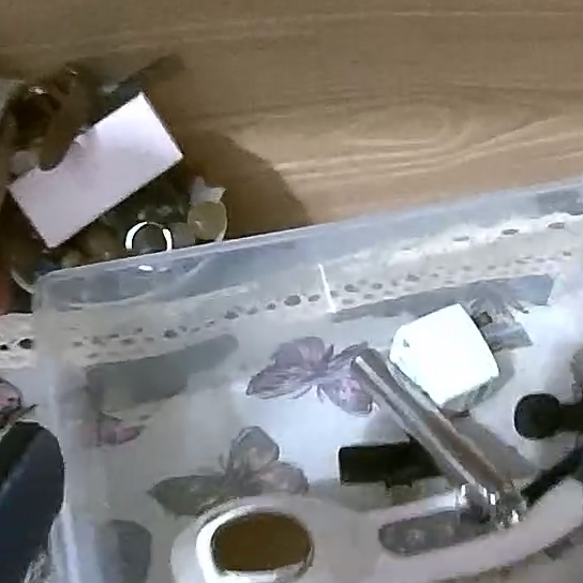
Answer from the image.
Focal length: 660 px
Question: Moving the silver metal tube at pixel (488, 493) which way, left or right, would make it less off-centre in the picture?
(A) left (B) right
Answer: A

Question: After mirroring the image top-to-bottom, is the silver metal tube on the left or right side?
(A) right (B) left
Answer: A

